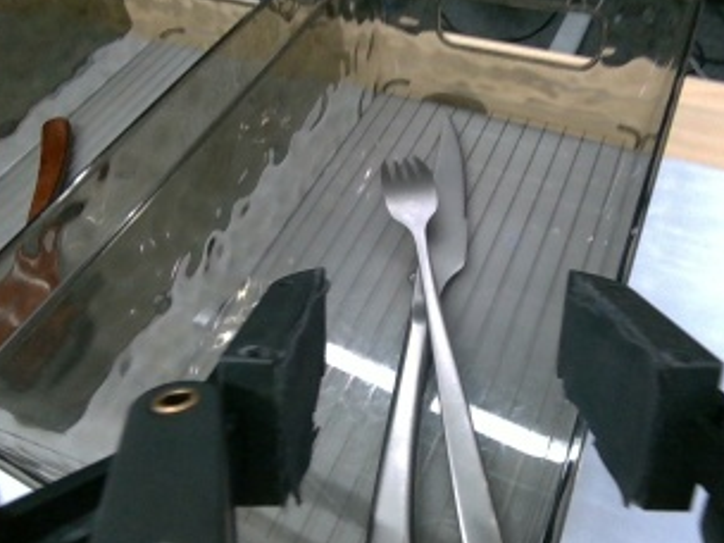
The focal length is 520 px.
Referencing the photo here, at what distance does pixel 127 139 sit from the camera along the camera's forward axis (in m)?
0.201

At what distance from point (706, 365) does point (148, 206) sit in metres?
0.170

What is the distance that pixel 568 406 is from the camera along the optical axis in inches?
7.63

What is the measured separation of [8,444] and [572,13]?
0.268 metres

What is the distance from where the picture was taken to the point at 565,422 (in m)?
0.191

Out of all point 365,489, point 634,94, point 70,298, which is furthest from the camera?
point 634,94

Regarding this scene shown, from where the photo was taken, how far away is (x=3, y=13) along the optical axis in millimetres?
312

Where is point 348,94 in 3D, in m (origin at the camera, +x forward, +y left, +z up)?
(0.280, 0.007, 0.096)

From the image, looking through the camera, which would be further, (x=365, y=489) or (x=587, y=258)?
(x=587, y=258)

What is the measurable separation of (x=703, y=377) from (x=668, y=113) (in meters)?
0.134

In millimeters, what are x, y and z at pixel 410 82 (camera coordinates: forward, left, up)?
(296, -29, 109)

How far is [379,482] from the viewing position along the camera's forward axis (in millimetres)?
184

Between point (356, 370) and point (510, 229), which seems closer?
point (356, 370)

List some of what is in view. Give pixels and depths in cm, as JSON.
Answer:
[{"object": "reddish-brown spoon", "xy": [41, 172], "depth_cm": 29.9}, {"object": "silver fork", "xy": [413, 208], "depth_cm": 23.0}, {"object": "silver knife", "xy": [458, 163], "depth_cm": 26.5}]

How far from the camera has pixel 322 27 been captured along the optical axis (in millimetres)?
239

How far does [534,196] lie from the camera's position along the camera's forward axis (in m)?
0.249

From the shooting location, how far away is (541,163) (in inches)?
10.25
